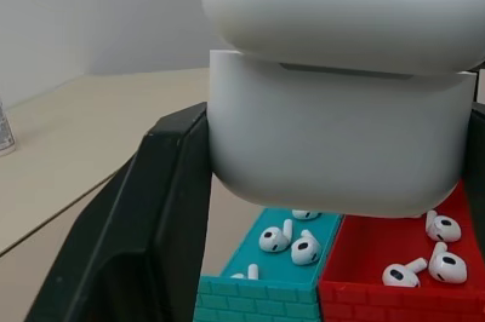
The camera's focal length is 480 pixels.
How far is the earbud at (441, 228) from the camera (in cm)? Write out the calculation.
Actual span ≈ 2.0 cm
Edges: (426, 221), (460, 237)
Span in pixels = √((460 - 426)² + (237 - 221)²) = 38 px
Depth = focal length · actual span / span in pixels = 480 · 2.0 / 38 = 25.3 cm
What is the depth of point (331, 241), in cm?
23.6
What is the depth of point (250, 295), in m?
0.22
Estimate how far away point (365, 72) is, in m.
0.09
